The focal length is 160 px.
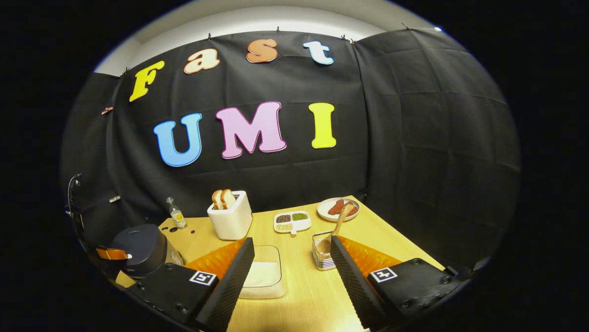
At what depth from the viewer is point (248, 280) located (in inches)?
12.04

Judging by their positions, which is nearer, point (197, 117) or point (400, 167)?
point (197, 117)

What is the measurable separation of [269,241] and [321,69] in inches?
46.63

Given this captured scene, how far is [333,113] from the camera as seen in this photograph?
0.941 meters

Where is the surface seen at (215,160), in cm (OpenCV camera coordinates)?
(-40.8, -3.4, 73.7)

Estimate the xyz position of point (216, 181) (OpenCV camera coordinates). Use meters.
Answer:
(-0.417, 0.093, 0.755)

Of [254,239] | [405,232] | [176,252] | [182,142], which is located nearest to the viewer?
[176,252]

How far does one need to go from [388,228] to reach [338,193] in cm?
53.7

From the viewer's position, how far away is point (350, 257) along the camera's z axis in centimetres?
9.0

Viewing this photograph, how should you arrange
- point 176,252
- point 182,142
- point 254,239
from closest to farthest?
1. point 176,252
2. point 254,239
3. point 182,142

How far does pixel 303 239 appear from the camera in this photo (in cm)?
51.7

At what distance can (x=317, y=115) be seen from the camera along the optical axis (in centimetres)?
90.2

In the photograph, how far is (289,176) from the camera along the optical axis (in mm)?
894

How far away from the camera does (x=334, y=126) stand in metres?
0.951

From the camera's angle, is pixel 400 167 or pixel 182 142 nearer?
pixel 182 142

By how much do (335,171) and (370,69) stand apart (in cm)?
98.2

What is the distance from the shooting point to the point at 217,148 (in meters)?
0.730

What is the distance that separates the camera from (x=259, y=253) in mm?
430

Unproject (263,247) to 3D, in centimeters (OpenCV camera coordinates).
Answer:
(-10.6, 31.8, 46.1)

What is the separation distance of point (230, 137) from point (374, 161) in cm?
96.0

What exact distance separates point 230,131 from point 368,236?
2.705ft

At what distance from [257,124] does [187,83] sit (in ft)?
1.699
